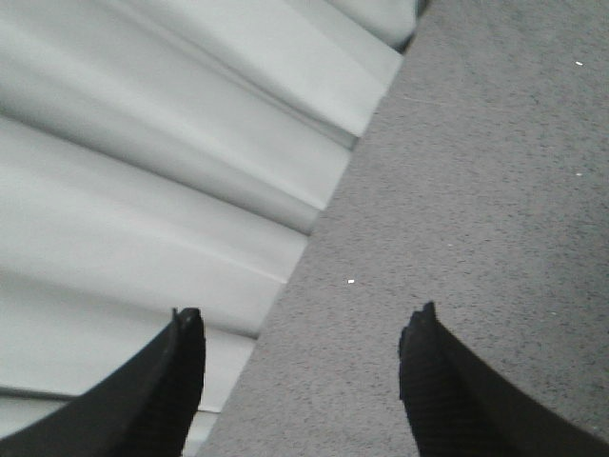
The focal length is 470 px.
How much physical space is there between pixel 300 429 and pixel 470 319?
0.752 feet

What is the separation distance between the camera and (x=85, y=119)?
452 mm

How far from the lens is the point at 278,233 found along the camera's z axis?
23.49 inches

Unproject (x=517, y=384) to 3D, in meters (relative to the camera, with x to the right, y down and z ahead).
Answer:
(0.176, 0.145, 0.393)

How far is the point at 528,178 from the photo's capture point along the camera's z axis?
45.5 cm

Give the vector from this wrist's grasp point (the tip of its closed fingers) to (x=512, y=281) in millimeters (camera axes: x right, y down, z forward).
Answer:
(188, 32, 311)

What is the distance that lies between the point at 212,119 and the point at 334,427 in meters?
0.348

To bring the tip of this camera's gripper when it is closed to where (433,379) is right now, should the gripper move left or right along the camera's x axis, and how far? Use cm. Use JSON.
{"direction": "right", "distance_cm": 2.6}

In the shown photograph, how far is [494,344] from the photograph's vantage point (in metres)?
0.417

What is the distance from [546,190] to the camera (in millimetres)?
439

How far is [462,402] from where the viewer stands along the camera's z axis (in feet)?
0.261

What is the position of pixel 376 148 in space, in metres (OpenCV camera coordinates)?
(0.092, -0.080, 0.609)

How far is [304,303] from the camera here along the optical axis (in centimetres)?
59.2

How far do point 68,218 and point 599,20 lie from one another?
0.553 m

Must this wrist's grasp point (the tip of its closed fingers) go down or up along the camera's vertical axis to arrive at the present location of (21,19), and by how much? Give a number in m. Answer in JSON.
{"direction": "up", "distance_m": 0.184}

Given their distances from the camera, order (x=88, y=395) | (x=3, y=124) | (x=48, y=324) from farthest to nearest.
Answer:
(x=48, y=324) > (x=3, y=124) > (x=88, y=395)

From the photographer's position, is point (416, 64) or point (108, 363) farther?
point (416, 64)

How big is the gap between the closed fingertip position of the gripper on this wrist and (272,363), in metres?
0.501

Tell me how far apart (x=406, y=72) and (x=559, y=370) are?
0.402 m

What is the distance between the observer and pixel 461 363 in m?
0.088

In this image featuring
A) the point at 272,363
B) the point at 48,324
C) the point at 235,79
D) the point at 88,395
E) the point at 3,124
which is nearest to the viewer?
the point at 88,395

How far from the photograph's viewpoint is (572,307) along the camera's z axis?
38.7cm

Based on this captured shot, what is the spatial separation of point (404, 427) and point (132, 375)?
16.65 inches

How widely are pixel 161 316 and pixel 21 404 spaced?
15.7cm

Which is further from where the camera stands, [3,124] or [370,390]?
[370,390]

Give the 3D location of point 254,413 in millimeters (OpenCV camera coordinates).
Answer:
(-62, 249, 578)

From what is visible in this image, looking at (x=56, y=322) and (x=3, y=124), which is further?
(x=56, y=322)
